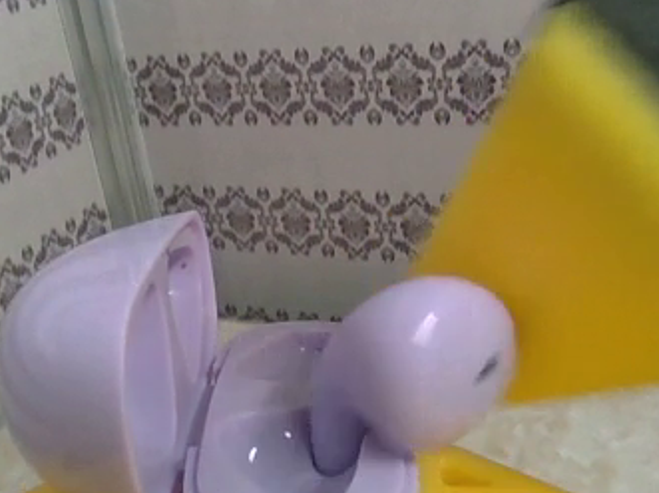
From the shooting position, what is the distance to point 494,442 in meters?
0.550

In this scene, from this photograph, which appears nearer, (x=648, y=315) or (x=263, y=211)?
(x=648, y=315)

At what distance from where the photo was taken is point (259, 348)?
0.090 metres

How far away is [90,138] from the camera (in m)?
0.757

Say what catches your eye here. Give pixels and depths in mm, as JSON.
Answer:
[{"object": "earbud", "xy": [417, 358], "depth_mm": 66}]

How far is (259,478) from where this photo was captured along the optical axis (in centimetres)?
6.8

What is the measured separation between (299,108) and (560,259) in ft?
2.087

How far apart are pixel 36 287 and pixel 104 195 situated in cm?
74.8

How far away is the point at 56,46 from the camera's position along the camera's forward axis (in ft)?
2.308

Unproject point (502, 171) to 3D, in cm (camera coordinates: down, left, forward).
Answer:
(-0.7, -1.5, 6.9)

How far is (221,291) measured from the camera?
32.28 inches

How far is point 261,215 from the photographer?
0.760 m

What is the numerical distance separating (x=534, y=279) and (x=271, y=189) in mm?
677

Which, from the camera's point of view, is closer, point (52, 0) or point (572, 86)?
point (572, 86)

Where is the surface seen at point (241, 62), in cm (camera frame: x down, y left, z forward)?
(-16.5, 7.9, 69.2)

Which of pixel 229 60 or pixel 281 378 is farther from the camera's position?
pixel 229 60

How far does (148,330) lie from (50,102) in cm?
69.2

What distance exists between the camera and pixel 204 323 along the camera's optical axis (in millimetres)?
94
